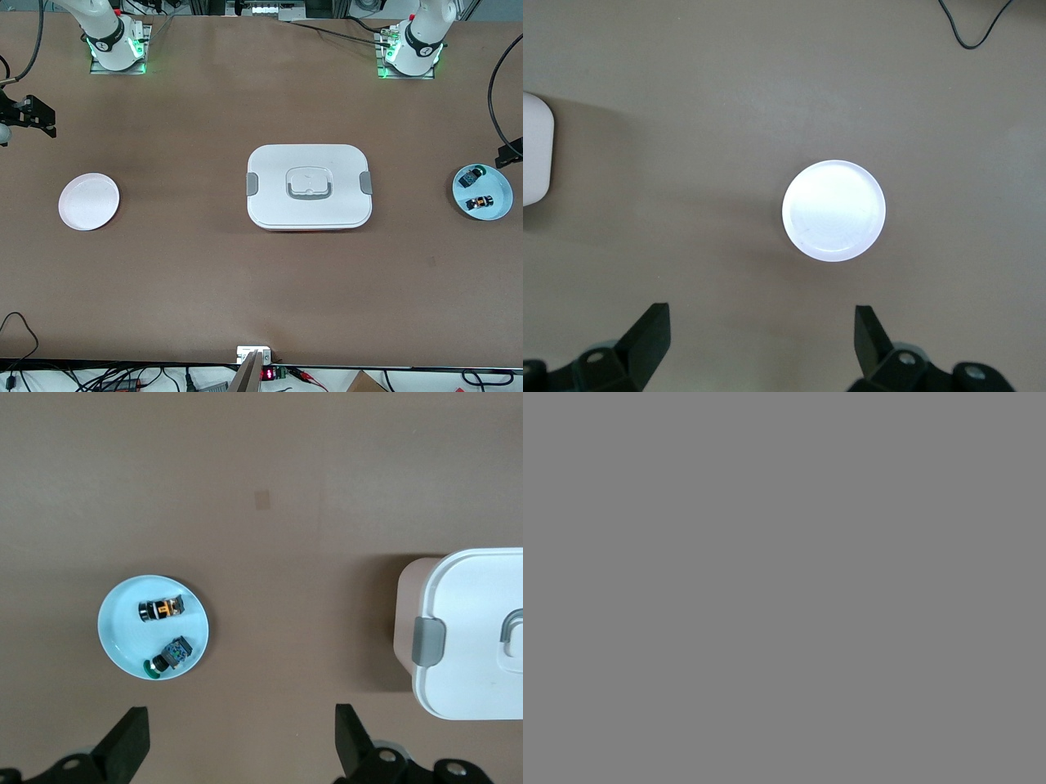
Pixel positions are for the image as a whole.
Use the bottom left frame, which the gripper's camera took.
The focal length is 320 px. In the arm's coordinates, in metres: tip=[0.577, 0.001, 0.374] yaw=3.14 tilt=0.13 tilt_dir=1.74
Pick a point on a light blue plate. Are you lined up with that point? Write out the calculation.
Light blue plate: at (118, 629)
Where the gripper would land: (253, 580)
Error right in the image: about -0.233 m
Error up in the image: about -0.076 m
Image right, in the arm's axes = (cos(yaw), sin(yaw)) = (cos(3.14), sin(3.14)) = (-1.000, 0.002)
Image up, in the arm's axes = (-sin(yaw), cos(yaw)) = (-0.002, -1.000)
Move = error right * image right + error up * image up = -0.233 * (-1.000, 0.002) + (-0.076) * (-0.002, -1.000) = (0.233, 0.076) m
Goal = tip + move = (0.577, 0.001) + (0.233, 0.076) = (0.810, 0.077) m
Distance to move = sqrt(0.233^2 + 0.076^2) = 0.245 m
Lined up (within 0.02 m)? 0.245 >= 0.02, so no
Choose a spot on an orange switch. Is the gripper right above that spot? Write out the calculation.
Orange switch: at (162, 609)
Where the gripper would land: (253, 580)
Error right in the image: about -0.145 m
Error up in the image: about -0.035 m
Image right, in the arm's axes = (cos(yaw), sin(yaw)) = (cos(3.14), sin(3.14)) = (-1.000, 0.002)
Image up, in the arm's axes = (-sin(yaw), cos(yaw)) = (-0.002, -1.000)
Move = error right * image right + error up * image up = -0.145 * (-1.000, 0.002) + (-0.035) * (-0.002, -1.000) = (0.145, 0.035) m
Goal = tip + move = (0.577, 0.001) + (0.145, 0.035) = (0.722, 0.036) m
Distance to move = sqrt(0.145^2 + 0.035^2) = 0.149 m
Lined up (within 0.02 m)? 0.149 >= 0.02, so no
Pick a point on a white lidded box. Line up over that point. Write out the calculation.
White lidded box: at (474, 632)
Where the gripper would land: (253, 580)
Error right in the image: about 0.285 m
Error up in the image: about -0.048 m
Image right, in the arm's axes = (cos(yaw), sin(yaw)) = (cos(3.14), sin(3.14)) = (-1.000, 0.002)
Image up, in the arm's axes = (-sin(yaw), cos(yaw)) = (-0.002, -1.000)
Move = error right * image right + error up * image up = 0.285 * (-1.000, 0.002) + (-0.048) * (-0.002, -1.000) = (-0.285, 0.049) m
Goal = tip + move = (0.577, 0.001) + (-0.285, 0.049) = (0.292, 0.050) m
Distance to move = sqrt((-0.285)^2 + 0.049^2) = 0.289 m
Lined up before moving (within 0.02 m)? 0.289 >= 0.02, so no
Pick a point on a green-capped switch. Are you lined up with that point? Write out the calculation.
Green-capped switch: at (168, 656)
Where the gripper would land: (253, 580)
Error right in the image: about -0.144 m
Error up in the image: about -0.117 m
Image right, in the arm's axes = (cos(yaw), sin(yaw)) = (cos(3.14), sin(3.14)) = (-1.000, 0.002)
Image up, in the arm's axes = (-sin(yaw), cos(yaw)) = (-0.002, -1.000)
Move = error right * image right + error up * image up = -0.144 * (-1.000, 0.002) + (-0.117) * (-0.002, -1.000) = (0.144, 0.117) m
Goal = tip + move = (0.577, 0.001) + (0.144, 0.117) = (0.721, 0.118) m
Distance to move = sqrt(0.144^2 + 0.117^2) = 0.186 m
Lined up (within 0.02 m)? 0.186 >= 0.02, so no
